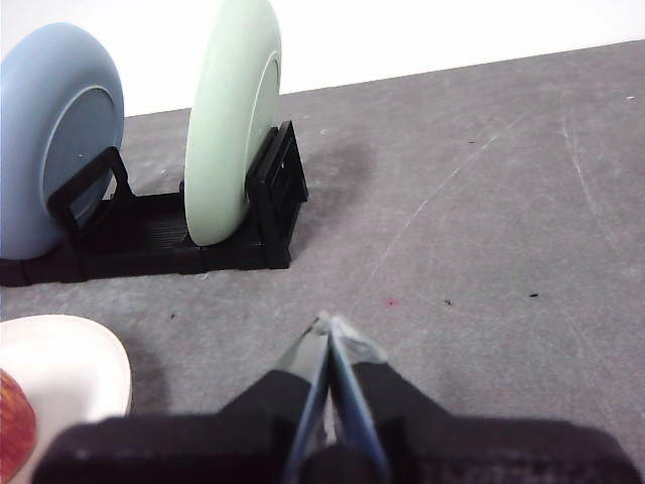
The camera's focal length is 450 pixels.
What is the distance between the camera and pixel (446, 305)? A rough figure will do.
It's about 30 centimeters away.
Tell me how far into the scene pixel (191, 157) sits, measured from the camera. A rough figure will do.
Roughly 27 centimeters.
What is the range offset of pixel (50, 374) behind pixel (630, 376)? A rough figure will do.
Estimated 6 centimeters.
please estimate depth for pixel (604, 255)
A rough figure will do.
It's about 31 centimeters away.
Let me know the depth of pixel (549, 353). A rough figure will do.
Close to 25 centimeters.
How far is pixel (466, 342) from where the picture was taken? A rough figure will do.
It's 27 centimeters away.
How far does pixel (446, 305) sit from pixel (50, 374)? A rough figure will do.
Just about 26 centimeters.
